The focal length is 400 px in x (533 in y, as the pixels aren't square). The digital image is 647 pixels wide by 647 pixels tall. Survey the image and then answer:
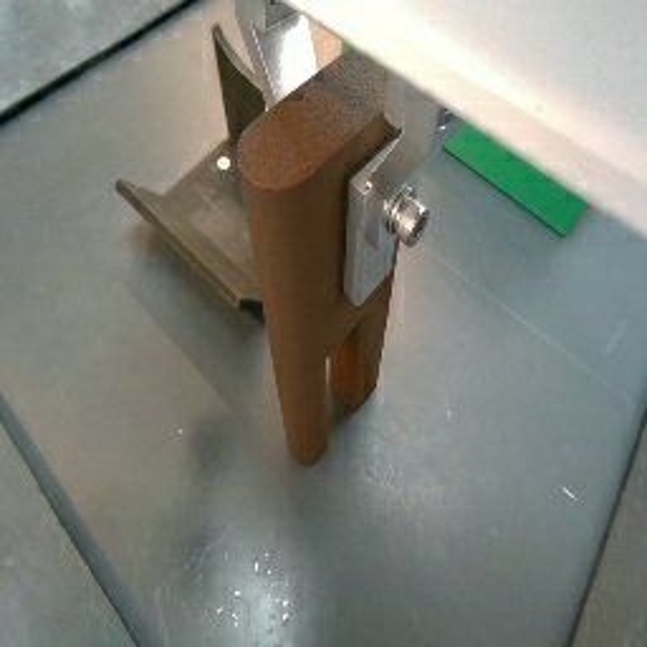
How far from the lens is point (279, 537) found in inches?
8.18

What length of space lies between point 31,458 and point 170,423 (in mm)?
79

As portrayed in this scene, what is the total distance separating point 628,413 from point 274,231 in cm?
24.3

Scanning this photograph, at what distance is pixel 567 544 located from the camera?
206 mm

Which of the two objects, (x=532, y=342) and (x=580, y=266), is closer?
(x=532, y=342)

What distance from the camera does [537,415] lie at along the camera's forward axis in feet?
0.77

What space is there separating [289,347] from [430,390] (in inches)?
4.96

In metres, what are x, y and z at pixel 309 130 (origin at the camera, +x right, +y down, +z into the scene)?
(-0.002, -0.041, 0.110)

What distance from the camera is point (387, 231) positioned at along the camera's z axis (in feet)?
0.41

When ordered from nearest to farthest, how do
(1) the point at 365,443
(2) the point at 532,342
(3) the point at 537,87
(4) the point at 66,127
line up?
1. (3) the point at 537,87
2. (1) the point at 365,443
3. (2) the point at 532,342
4. (4) the point at 66,127

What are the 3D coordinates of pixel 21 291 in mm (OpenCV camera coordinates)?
(-207, -17, 274)

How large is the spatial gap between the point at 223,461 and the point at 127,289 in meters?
0.12

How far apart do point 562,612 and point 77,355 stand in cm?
29.7

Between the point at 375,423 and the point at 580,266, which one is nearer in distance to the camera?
the point at 375,423

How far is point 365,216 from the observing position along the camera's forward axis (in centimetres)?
11.7

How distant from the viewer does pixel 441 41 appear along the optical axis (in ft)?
0.24

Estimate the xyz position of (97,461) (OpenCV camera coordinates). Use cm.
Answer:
(-12.6, 5.9, 22.4)

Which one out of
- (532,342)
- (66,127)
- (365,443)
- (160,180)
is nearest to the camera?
(365,443)

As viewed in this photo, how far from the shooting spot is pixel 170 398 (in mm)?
241

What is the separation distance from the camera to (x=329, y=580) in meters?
0.20

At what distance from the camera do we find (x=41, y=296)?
27.2cm

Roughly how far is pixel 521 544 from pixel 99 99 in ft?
1.40

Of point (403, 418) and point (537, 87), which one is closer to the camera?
point (537, 87)
